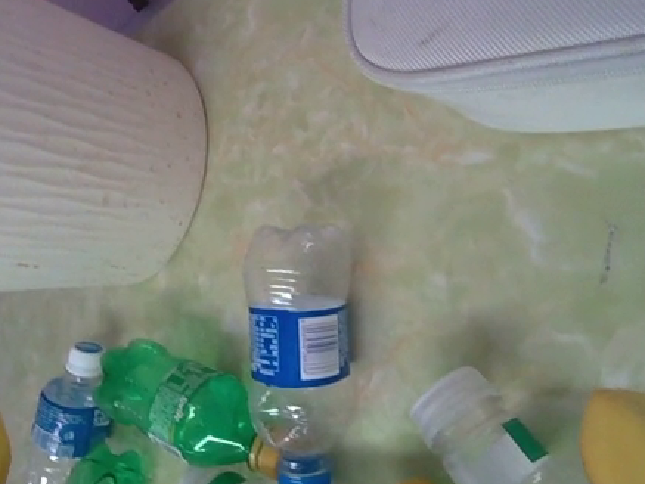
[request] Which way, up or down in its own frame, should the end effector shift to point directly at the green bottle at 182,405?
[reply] down
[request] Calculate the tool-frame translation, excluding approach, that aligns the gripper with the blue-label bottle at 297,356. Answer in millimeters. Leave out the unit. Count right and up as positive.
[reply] (7, -133)
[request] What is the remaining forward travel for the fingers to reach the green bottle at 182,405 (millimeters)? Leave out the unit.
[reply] 211
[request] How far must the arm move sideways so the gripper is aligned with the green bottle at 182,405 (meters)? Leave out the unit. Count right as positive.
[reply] -0.07
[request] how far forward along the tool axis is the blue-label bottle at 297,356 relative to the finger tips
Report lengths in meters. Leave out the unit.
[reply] 0.18
